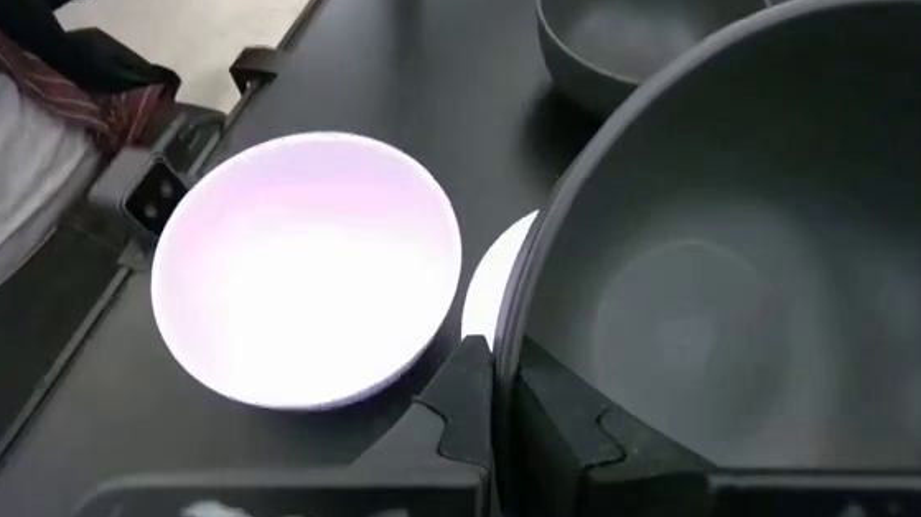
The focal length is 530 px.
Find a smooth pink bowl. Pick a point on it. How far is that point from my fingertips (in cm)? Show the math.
Where the fingertips would meet: at (493, 355), depth ≈ 10.9 cm
Smooth pink bowl: at (305, 270), depth ≈ 32.5 cm
Forward = object depth − fingertip depth = 32.5 − 10.9 = 21.6 cm
Right of the fingertips ≈ -9.4 cm
Down from the fingertips ≈ -1.5 cm
Distance = √(forward² + right² + down²) = √(21.6² + (-9.4)² + (-1.5)²) = 23.6 cm
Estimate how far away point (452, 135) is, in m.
0.397
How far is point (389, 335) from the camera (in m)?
0.316
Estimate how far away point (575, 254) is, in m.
0.127
